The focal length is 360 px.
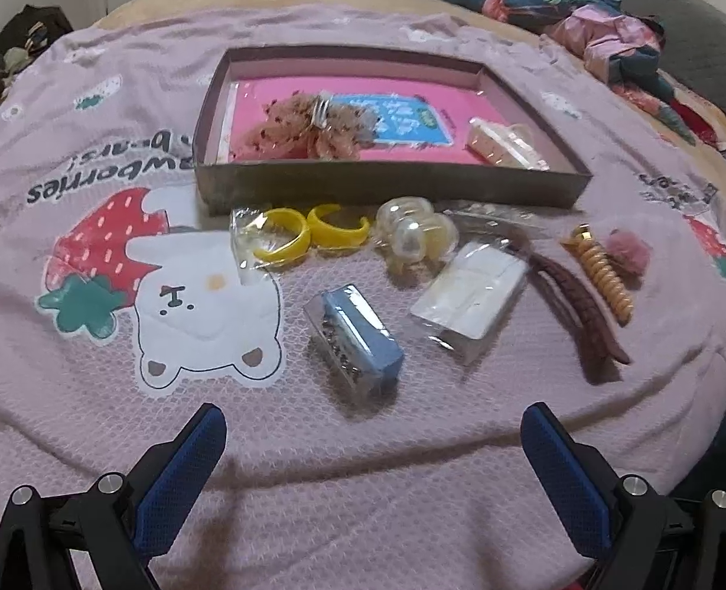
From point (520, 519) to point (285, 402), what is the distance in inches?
4.77

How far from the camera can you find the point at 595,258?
0.725 ft

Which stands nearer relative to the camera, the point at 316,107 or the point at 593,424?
the point at 593,424

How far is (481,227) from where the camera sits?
212 mm

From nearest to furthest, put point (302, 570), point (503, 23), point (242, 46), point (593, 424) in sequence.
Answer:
point (302, 570), point (593, 424), point (242, 46), point (503, 23)

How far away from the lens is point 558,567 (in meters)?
0.12

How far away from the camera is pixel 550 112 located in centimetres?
37.2

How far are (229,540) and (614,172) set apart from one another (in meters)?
0.46

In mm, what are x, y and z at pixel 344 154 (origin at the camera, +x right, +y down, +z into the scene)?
(-13, -98, 240)

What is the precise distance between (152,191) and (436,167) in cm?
19.1

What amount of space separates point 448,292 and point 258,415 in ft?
0.36

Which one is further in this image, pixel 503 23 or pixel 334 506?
pixel 503 23

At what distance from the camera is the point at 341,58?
337mm

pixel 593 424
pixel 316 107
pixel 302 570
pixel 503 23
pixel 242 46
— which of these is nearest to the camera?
pixel 302 570

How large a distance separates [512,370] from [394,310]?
0.226 ft

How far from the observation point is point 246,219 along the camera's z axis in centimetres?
20.2

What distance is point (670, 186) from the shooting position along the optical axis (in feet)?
1.13

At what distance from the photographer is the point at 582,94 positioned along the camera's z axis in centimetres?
45.7

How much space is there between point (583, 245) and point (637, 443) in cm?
14.2

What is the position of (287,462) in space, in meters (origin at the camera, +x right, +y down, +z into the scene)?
(-0.031, 0.067, 0.133)

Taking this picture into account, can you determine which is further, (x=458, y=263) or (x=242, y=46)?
(x=242, y=46)

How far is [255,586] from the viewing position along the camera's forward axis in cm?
10.4

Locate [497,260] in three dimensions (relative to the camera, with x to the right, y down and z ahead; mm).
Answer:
(76, -20, 198)
